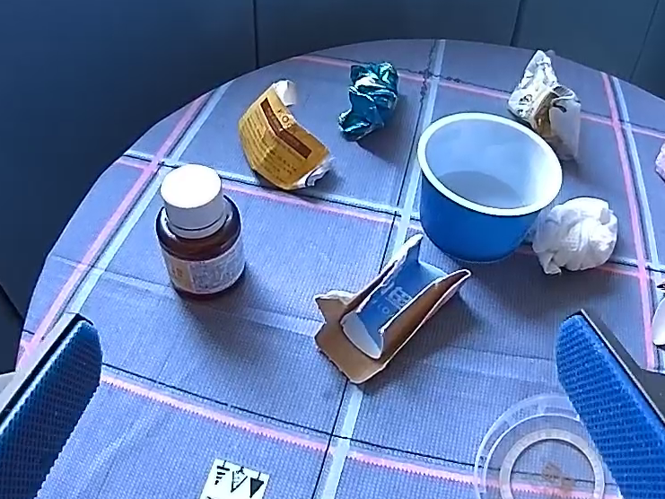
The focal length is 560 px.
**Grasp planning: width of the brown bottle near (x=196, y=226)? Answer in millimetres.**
About 43mm, judging by the image.

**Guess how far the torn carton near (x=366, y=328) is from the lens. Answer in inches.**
About 10.6in.

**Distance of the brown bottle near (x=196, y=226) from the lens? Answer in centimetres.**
The camera is 26.1cm from the brown bottle near (x=196, y=226).

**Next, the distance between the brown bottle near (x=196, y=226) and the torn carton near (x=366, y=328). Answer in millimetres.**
About 98mm.

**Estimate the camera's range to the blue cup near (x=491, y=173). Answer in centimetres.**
35.2cm from the camera.

